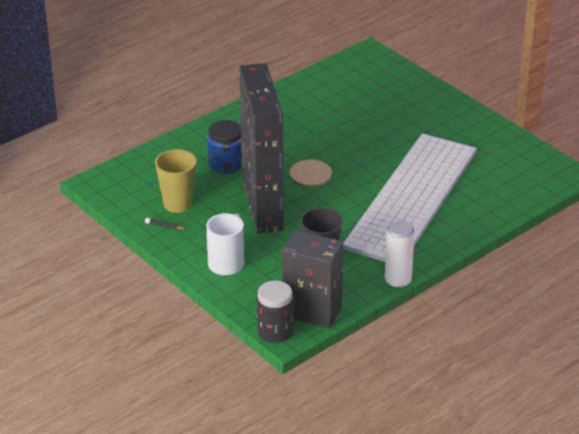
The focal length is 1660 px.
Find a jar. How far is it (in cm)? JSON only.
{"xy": [275, 312], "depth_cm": 310.7}
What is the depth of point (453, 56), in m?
5.473
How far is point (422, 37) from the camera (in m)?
5.565
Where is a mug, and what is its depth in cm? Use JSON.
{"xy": [225, 244], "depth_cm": 327.4}
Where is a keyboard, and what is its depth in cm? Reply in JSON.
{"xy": [411, 193], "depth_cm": 350.9}
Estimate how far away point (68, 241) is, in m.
4.712
